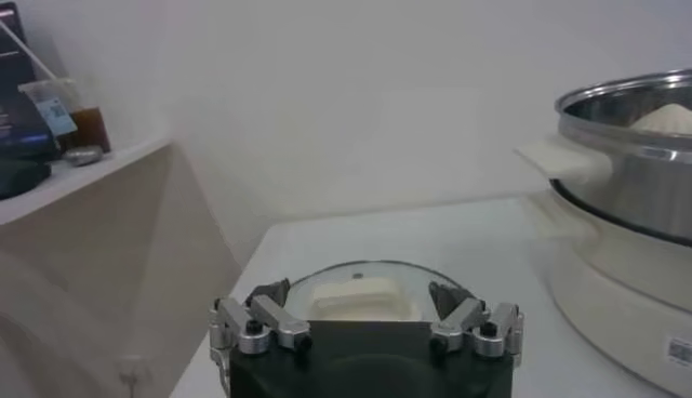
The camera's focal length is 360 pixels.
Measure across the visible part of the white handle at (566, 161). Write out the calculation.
True size ≈ 7.7 cm
Edge pixels: (525, 145), (607, 178)
Apparent size = √((607 − 525)² + (178 − 145)²) = 88 px
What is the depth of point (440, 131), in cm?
62.2
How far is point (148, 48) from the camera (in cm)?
62.9
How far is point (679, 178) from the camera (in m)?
0.227
